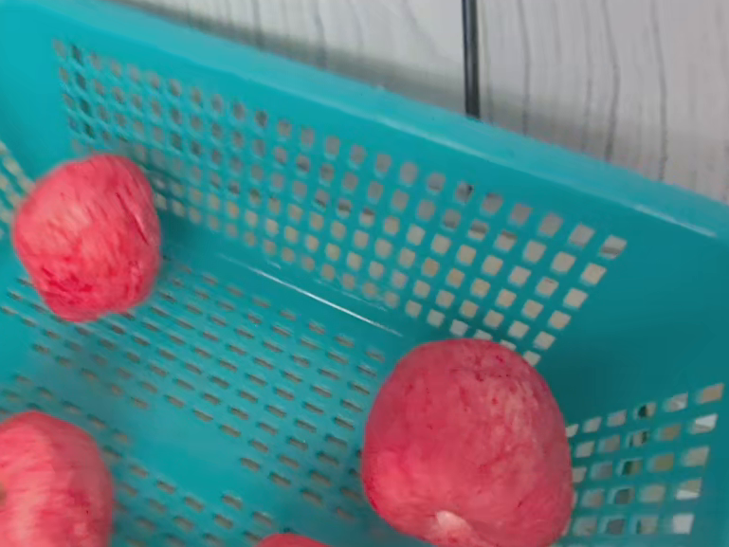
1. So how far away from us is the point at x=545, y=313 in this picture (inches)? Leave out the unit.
11.6
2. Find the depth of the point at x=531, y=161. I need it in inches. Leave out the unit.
9.9
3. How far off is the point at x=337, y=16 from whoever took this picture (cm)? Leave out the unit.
29.8
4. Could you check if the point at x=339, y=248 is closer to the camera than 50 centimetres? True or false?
true
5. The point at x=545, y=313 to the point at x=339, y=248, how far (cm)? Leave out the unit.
8.7
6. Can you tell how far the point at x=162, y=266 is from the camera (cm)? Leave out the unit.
32.0
